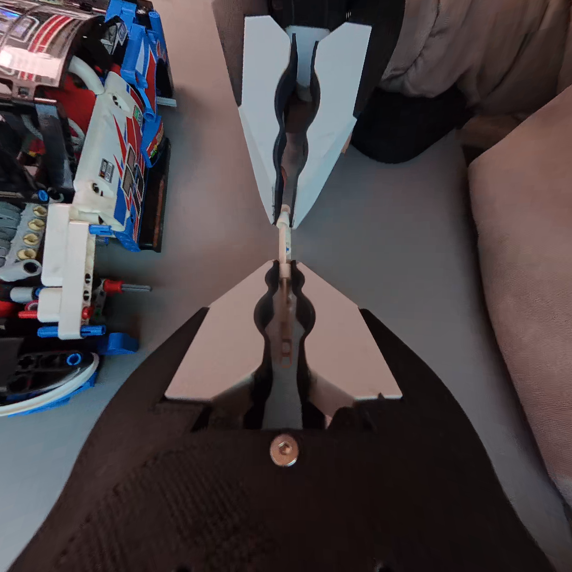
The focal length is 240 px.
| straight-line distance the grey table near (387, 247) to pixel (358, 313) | 13 cm |
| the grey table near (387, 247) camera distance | 20 cm |
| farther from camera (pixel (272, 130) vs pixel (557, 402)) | pixel (557, 402) |
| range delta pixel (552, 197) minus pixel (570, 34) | -4 cm |
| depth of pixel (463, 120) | 29 cm |
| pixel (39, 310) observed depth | 10 cm |
